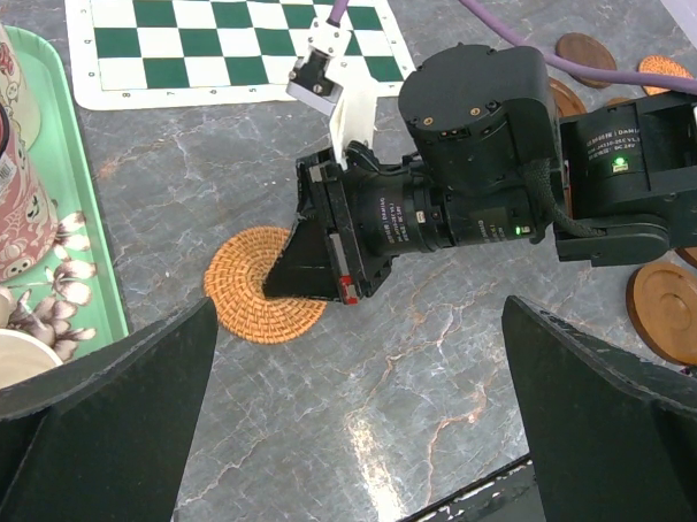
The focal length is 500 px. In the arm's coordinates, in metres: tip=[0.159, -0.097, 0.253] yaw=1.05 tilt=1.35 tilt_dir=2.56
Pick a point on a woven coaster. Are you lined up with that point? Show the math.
Woven coaster: pixel (261, 320)
Spot straight below the gripper: (267, 419)
Error right in the picture ≈ -0.011 m
Error up in the picture ≈ 0.072 m
Picture right, in the arm's axes = (cos(yaw), sin(yaw)) = (cos(1.05), sin(1.05)) = (0.498, 0.867)
Picture up, in the arm's axes = (-sin(yaw), cos(yaw)) = (-0.867, 0.498)
Move = error right * picture right + error up * picture up = -0.011 * (0.498, 0.867) + 0.072 * (-0.867, 0.498) = (-0.068, 0.026) m
Target = tip + move = (0.159, -0.097) + (-0.068, 0.026) = (0.091, -0.071) m
Distance to move = sqrt((-0.068)^2 + 0.026^2) = 0.073 m
Lined up (within 0.02 m)? 0.073 >= 0.02, so no
